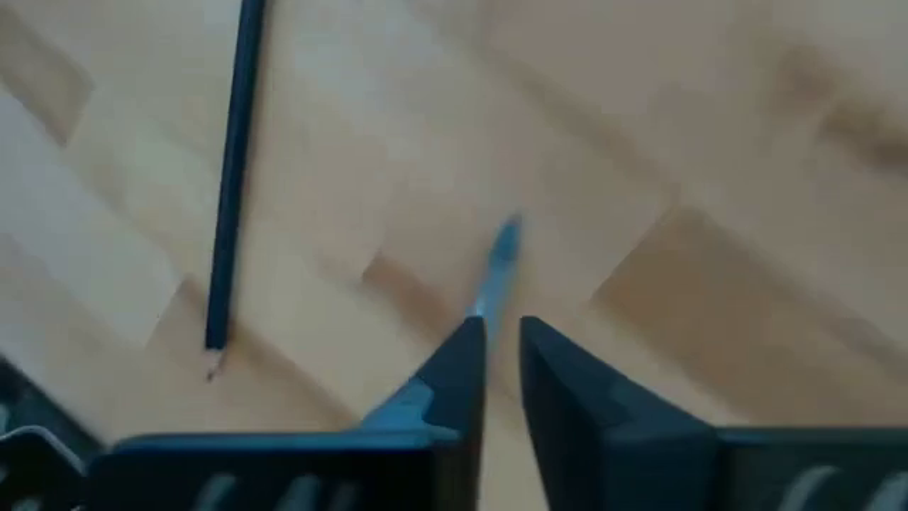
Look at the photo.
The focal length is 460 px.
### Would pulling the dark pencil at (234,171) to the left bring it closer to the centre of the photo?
No.

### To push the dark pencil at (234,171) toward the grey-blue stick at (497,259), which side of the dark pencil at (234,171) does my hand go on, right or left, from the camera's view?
Left.

